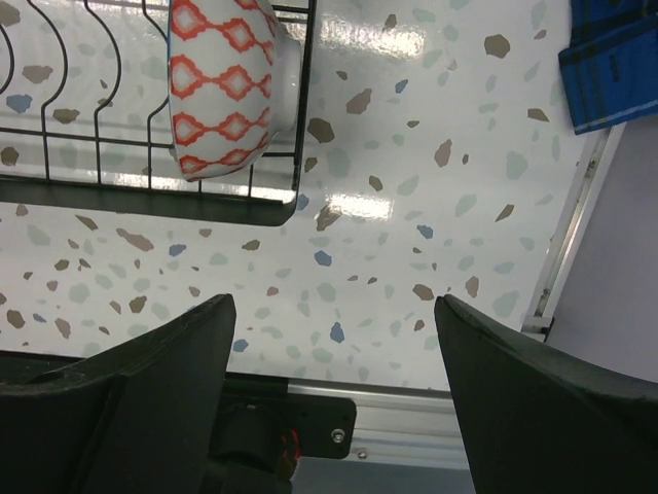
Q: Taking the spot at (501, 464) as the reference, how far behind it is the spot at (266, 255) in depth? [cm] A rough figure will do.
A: 25 cm
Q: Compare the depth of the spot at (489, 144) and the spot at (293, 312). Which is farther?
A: The spot at (293, 312)
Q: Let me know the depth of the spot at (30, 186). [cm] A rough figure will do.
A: 27 cm
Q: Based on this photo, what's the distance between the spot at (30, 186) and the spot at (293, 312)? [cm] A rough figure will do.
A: 21 cm
